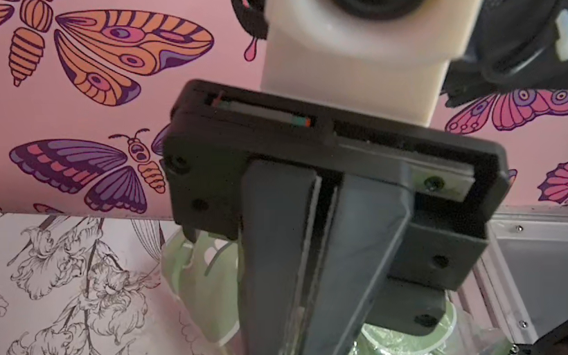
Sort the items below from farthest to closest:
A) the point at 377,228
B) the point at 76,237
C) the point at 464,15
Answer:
1. the point at 76,237
2. the point at 377,228
3. the point at 464,15

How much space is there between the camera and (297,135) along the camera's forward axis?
140mm

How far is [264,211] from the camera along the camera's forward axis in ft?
0.41

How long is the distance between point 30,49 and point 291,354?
0.52m

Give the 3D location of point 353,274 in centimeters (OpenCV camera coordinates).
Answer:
(1.8, 2.4, 11.9)

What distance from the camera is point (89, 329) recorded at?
1.632 ft

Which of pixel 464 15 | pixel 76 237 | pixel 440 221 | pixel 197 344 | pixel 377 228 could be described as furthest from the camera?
pixel 76 237

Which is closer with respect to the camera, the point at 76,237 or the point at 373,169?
the point at 373,169

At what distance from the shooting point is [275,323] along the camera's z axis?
0.11 metres

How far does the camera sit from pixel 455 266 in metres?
0.15

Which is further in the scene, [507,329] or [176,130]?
[507,329]

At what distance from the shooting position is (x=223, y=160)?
13.8 centimetres

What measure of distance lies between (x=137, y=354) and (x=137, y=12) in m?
0.34

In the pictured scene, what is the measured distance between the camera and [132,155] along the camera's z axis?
0.60m

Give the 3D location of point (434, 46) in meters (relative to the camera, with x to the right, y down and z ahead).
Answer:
(0.031, -0.025, 0.098)

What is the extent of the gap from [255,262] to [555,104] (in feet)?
1.93

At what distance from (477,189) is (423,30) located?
0.225 feet

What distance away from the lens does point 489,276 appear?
0.59 meters

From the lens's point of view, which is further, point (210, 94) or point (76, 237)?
point (76, 237)

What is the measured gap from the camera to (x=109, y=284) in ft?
1.77

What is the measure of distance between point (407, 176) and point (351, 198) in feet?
0.07

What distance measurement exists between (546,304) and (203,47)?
1.652 ft

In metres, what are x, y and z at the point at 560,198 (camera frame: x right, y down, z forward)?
(0.403, 0.032, 0.686)
